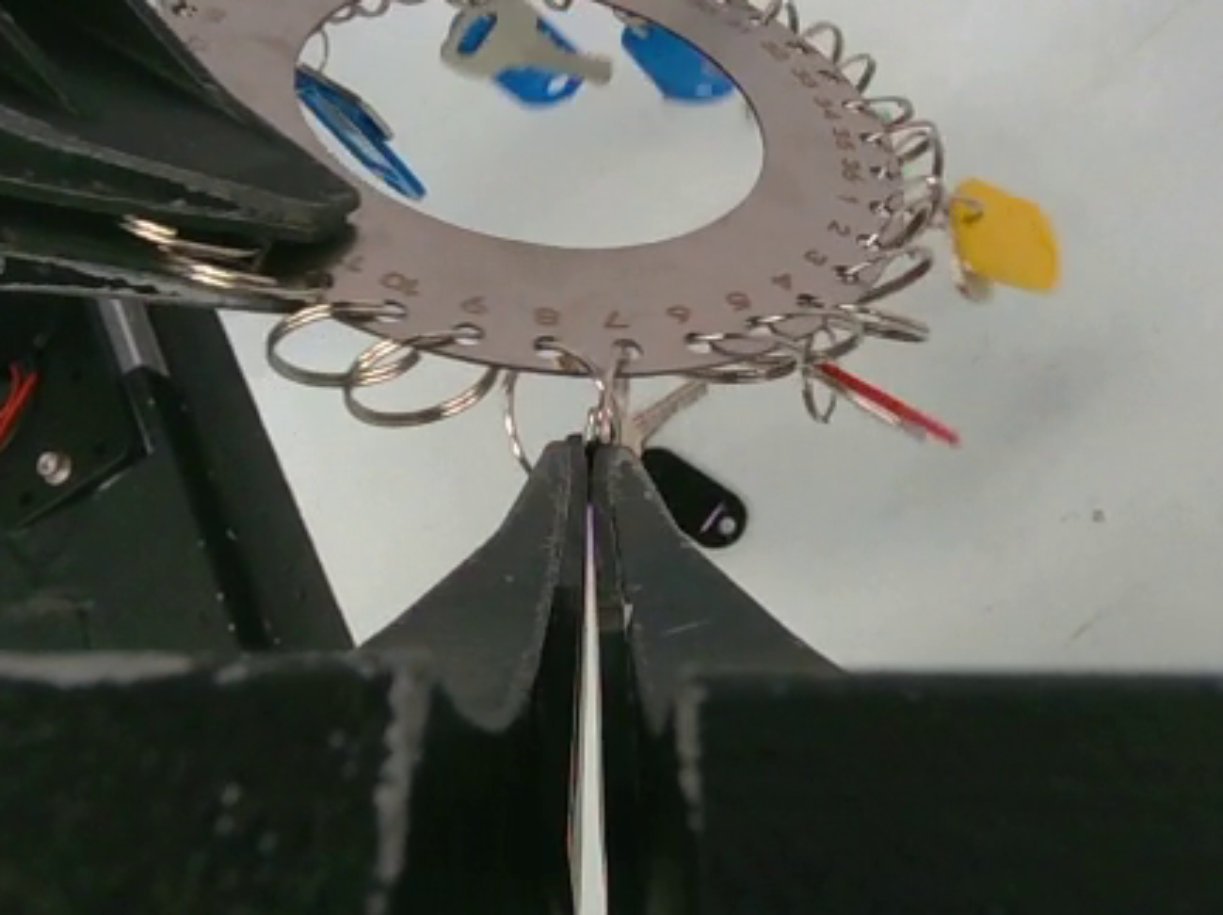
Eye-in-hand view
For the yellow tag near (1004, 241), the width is 4.3 cm.
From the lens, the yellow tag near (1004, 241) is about 40.0 cm away.
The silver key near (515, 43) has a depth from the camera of 23.8 cm.
